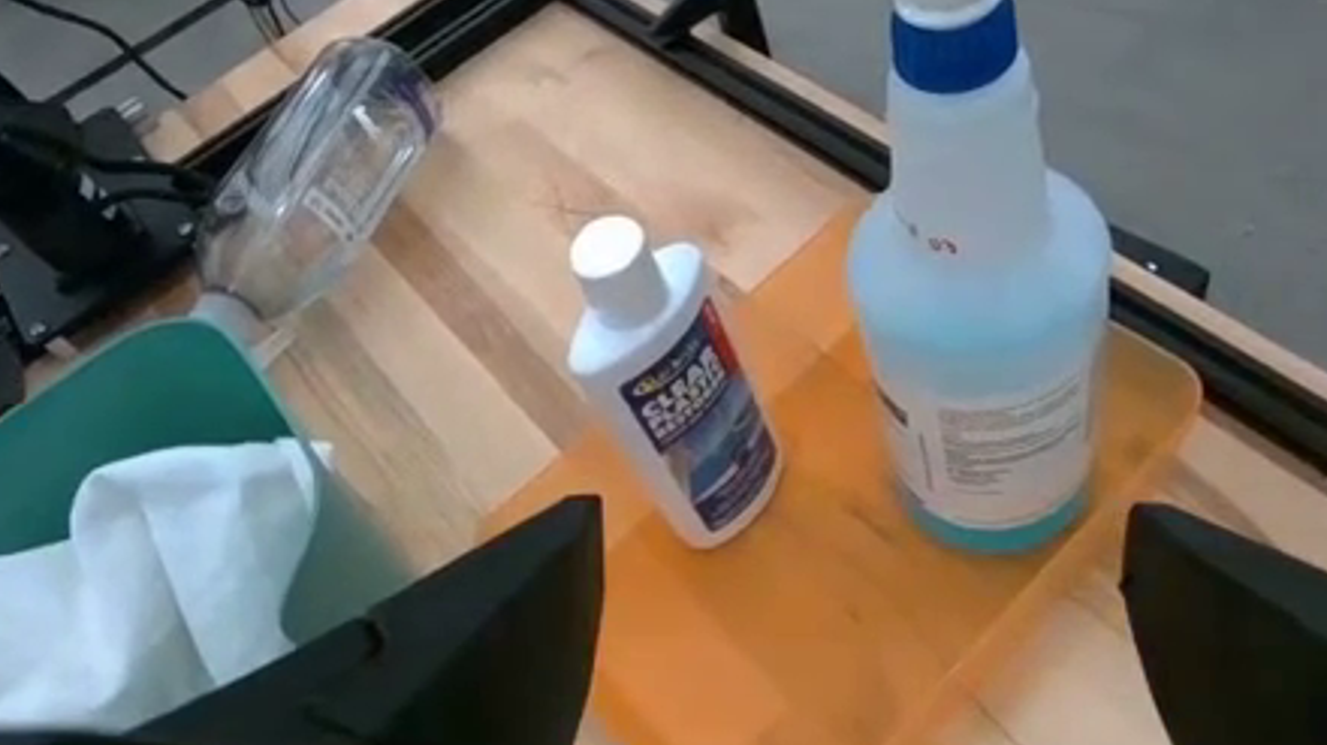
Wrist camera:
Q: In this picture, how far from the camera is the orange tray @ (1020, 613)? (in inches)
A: Approximately 15.3 inches.
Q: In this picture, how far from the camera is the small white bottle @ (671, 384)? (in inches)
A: Approximately 14.2 inches.
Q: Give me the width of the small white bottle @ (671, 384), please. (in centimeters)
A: My estimate is 6.1 centimeters.
